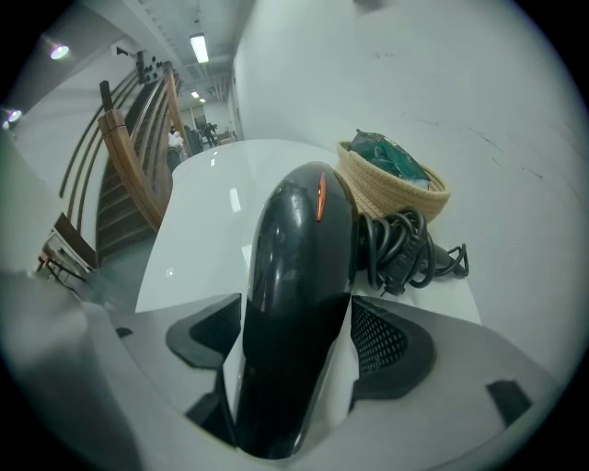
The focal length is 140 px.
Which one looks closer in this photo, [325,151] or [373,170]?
[373,170]

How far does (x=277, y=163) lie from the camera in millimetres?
401

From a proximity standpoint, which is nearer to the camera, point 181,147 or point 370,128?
point 370,128

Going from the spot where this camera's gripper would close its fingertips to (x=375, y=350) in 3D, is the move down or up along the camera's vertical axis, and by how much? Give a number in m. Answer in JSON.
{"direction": "down", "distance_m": 0.021}

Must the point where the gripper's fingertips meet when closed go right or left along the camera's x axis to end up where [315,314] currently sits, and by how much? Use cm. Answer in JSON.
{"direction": "right", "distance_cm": 2.0}

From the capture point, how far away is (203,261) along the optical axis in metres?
0.163

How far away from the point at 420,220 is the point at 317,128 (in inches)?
23.48

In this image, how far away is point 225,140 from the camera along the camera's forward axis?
3673 mm

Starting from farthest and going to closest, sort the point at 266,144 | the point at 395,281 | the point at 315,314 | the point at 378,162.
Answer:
the point at 266,144 → the point at 378,162 → the point at 395,281 → the point at 315,314

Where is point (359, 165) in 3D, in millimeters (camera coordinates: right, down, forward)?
(84, -86, 159)

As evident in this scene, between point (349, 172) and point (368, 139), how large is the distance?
7.0 cm

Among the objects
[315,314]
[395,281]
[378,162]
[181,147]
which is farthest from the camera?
[181,147]

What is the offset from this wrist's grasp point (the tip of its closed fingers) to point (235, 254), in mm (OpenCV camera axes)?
(-71, -23, 67)

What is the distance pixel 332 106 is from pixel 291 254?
1.847ft

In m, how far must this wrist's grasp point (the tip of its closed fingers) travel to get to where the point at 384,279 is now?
0.092

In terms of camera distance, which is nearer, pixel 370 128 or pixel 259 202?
pixel 259 202

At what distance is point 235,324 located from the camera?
0.093 meters

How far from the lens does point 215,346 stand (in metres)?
0.067

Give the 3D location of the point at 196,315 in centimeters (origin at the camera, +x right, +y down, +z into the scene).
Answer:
(-5.6, 4.8, 6.3)

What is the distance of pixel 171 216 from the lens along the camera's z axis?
23.0 cm

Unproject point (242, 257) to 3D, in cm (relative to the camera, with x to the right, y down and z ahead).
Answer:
(-6.6, 3.3, 17.0)

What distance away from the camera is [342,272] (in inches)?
3.61

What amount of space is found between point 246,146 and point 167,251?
61.4 centimetres

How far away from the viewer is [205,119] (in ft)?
9.843

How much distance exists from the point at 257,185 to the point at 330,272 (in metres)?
0.278

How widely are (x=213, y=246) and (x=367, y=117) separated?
1.568 feet

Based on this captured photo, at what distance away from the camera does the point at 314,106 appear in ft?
1.519
